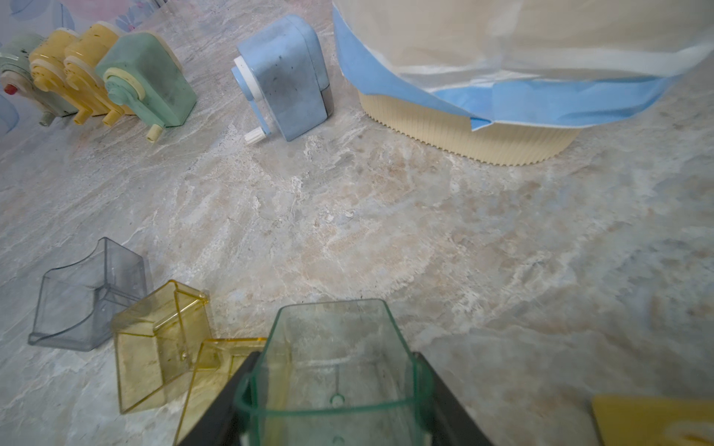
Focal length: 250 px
the spot at pixel <536, 302> depth estimate (inches): 6.0
nearer the camera, the spot at pixel <227, 322> or the spot at pixel <228, 414>: spot at pixel <228, 414>
the spot at pixel <589, 79> range from camera (inches): 5.0
the spot at pixel <455, 268> range from camera (inches): 6.7
camera depth of the spot at pixel <604, 157> (inches): 7.4
